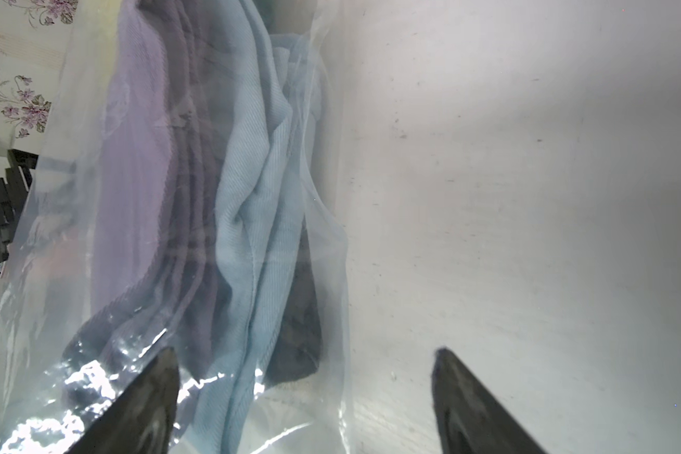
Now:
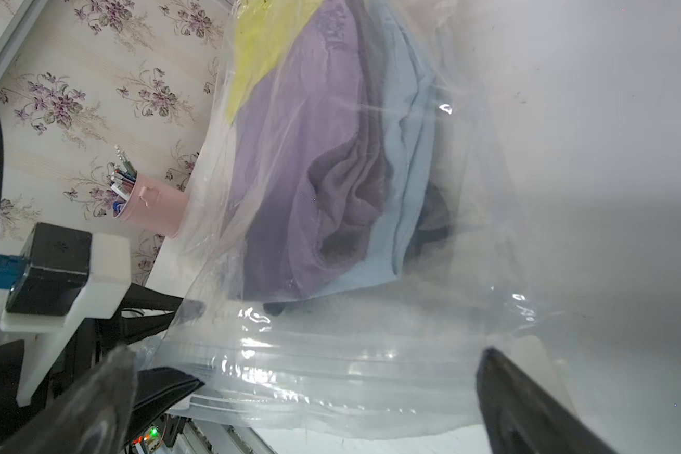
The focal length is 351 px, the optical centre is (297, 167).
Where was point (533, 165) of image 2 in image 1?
[413, 242]
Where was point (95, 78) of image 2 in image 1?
out of view
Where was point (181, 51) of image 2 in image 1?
[47, 46]
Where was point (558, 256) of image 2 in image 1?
hidden
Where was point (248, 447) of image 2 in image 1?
out of view
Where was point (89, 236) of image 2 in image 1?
moved
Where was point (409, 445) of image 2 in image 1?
out of view
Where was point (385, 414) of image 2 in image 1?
out of view
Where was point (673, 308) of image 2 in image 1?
out of view
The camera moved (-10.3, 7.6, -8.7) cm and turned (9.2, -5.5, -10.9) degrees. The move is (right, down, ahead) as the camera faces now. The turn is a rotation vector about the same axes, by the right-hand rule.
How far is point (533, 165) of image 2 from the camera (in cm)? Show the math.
In image 1: (413, 242)
Lens distortion: small
Without the rotation = (413, 242) rotated by (-9.2, 5.5, 10.9) degrees = (436, 334)
Shift in y = 334 − 165 = 169 px
Pixels from centre = 334 − 167 = 167 px
Depth = (focal length × move down − pixels from centre × move ahead) ÷ shift = (351 × 7.6 − 167 × (-8.7)) ÷ 169 = (2667.6 − (-1452.9)) ÷ 169 = 4120.5 ÷ 169 = 24.4 cm
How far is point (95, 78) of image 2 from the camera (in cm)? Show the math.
In image 1: out of view, so can't triangulate
Depth ≈ 75.1 cm
